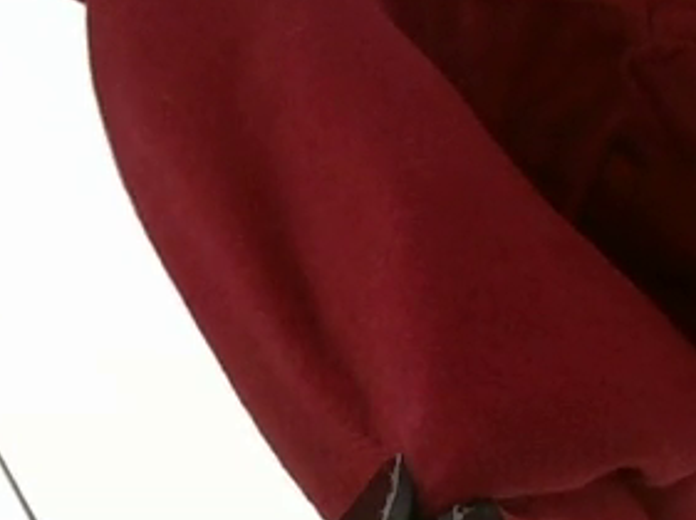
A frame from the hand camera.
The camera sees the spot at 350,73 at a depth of 186 millimetres.
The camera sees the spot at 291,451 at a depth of 165 millimetres.
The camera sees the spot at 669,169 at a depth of 241 millimetres.
